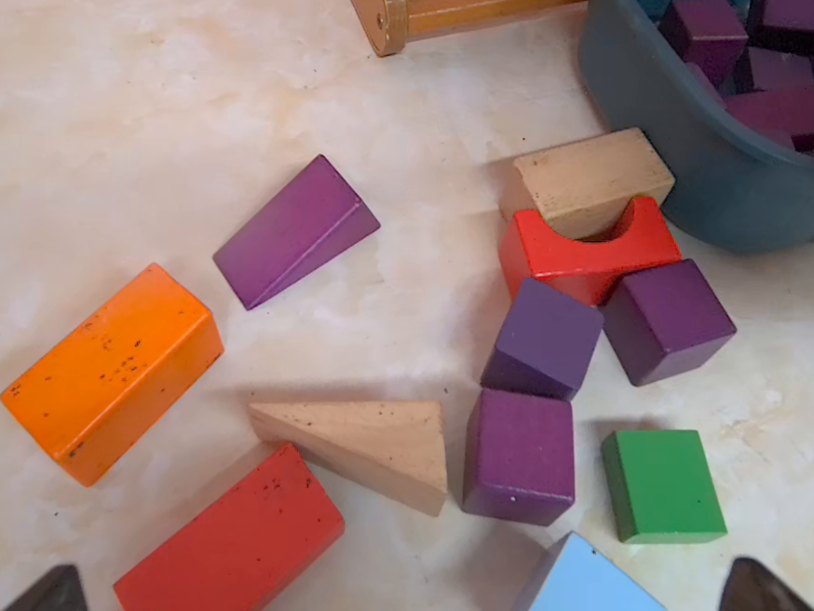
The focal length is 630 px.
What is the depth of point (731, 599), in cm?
9.2
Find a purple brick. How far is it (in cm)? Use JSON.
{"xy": [317, 218], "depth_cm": 24.1}
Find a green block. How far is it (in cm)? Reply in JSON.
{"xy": [658, 474], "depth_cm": 20.0}
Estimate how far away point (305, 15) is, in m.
0.335
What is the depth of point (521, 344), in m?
0.205
